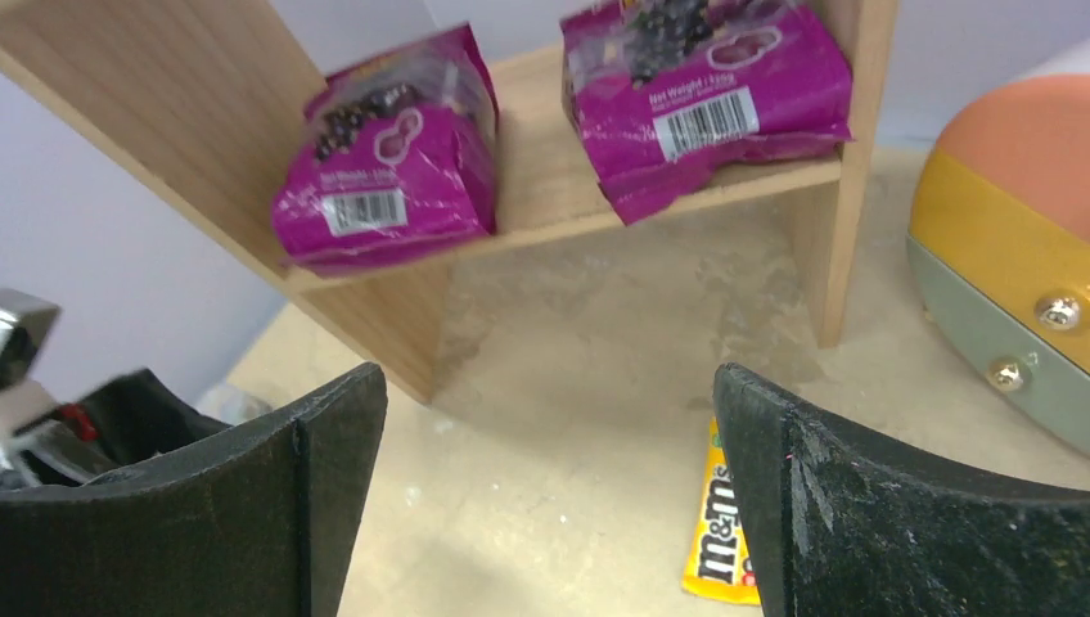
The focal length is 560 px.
Along the horizontal axis of the image, is the magenta bag at (387, 193) left or right of the packet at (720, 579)?

Left.

To reach the small knob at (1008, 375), does the packet need to go left or right, judging by the image?

Right.

To reach the magenta bag at (387, 193) in this image, which way should the small knob go vertically?

Up.

Is the magenta bag at (387, 193) thinner than 30 centimeters in width?

Yes.

Considering only the image's vertical axis, to reach the small knob, which way does the packet need to move?

Up.

